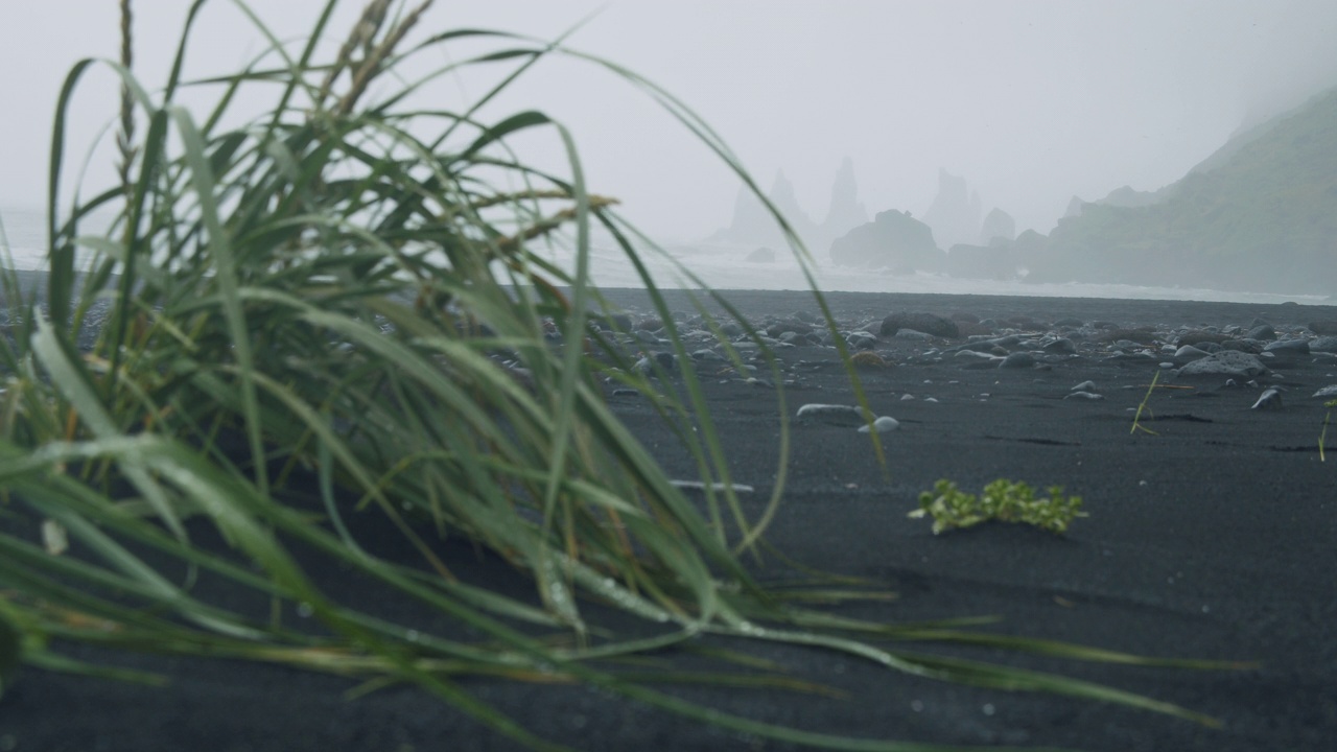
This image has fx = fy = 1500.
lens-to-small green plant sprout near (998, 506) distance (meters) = 2.0
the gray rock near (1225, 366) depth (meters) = 3.9
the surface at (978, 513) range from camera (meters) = 2.0
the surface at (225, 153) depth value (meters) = 1.7
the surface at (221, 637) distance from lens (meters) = 1.5
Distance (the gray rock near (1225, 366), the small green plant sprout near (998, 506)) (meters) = 2.2
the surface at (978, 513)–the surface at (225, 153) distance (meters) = 1.1
